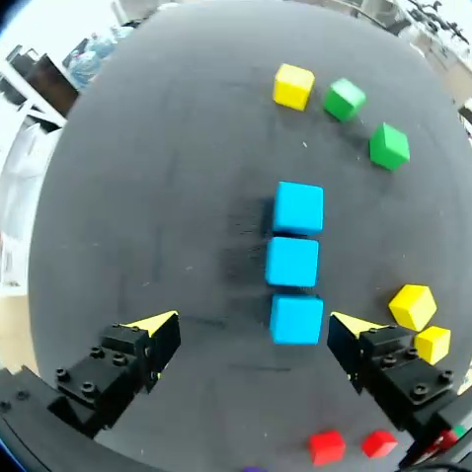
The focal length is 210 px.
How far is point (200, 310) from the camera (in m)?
0.152
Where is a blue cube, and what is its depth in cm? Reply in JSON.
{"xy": [293, 257], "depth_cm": 12.9}
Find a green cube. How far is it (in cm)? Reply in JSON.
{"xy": [346, 99], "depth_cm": 14.6}
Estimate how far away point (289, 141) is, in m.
0.171
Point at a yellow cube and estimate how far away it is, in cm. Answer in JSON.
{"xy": [293, 81], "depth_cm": 14.5}
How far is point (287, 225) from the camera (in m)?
0.132
